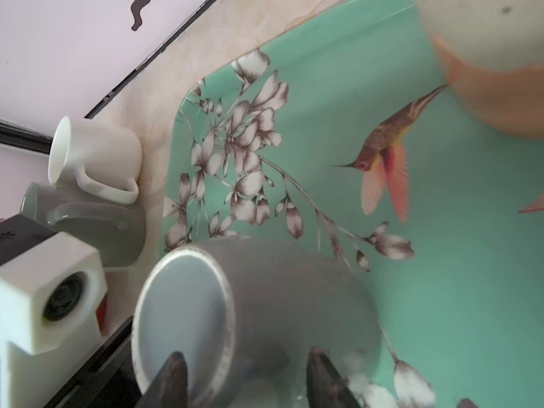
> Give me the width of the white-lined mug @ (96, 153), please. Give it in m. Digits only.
0.115
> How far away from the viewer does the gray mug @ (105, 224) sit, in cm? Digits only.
32.8
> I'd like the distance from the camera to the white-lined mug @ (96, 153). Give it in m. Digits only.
0.353
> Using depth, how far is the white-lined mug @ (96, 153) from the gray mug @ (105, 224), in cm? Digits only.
8.2
